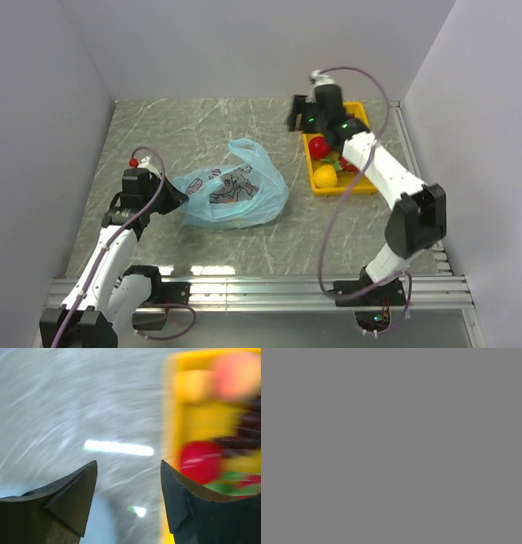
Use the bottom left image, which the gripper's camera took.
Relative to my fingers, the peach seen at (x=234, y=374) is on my right.
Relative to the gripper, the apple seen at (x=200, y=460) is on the right.
